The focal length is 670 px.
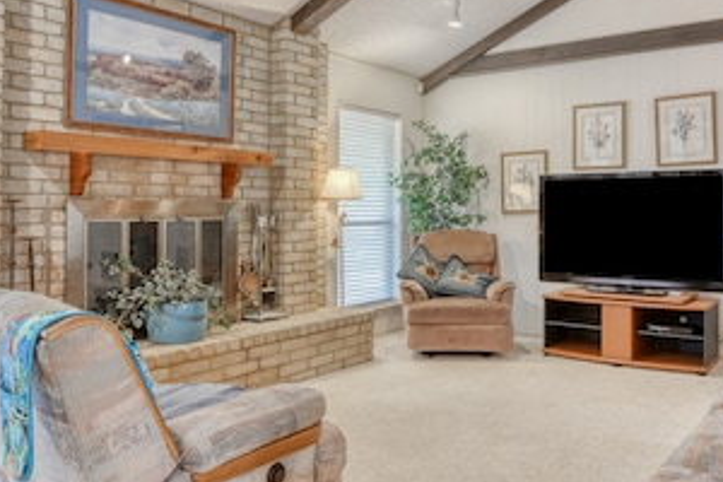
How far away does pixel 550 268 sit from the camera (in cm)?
524

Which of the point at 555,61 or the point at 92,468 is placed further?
the point at 555,61

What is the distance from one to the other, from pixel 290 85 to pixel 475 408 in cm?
275

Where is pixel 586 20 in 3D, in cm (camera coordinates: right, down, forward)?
(191, -186, 535)

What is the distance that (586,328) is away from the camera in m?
5.01

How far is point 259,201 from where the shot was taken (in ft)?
16.9

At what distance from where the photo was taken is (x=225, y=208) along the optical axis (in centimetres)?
478

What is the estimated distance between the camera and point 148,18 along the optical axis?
433cm

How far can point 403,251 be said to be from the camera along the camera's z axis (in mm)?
6387

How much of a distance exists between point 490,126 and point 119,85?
3210mm

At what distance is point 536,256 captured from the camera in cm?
578

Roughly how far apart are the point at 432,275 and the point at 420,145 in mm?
1613

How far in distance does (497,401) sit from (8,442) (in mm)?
2772

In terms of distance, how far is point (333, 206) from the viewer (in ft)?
18.2

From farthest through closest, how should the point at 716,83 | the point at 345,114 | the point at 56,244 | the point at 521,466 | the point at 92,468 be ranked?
the point at 345,114 > the point at 716,83 > the point at 56,244 > the point at 521,466 > the point at 92,468

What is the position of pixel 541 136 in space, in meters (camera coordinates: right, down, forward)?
(1.62, -0.94, 5.74)

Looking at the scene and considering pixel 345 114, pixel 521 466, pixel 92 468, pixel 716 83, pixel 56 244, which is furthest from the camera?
pixel 345 114

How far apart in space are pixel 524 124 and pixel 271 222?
7.96 ft

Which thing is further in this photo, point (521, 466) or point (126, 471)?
point (521, 466)

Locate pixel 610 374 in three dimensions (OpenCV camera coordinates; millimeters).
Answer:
(1726, 913, 4441)

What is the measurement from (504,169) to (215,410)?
14.6ft

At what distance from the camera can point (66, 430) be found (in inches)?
62.8

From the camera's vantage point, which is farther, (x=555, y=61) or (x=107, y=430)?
(x=555, y=61)
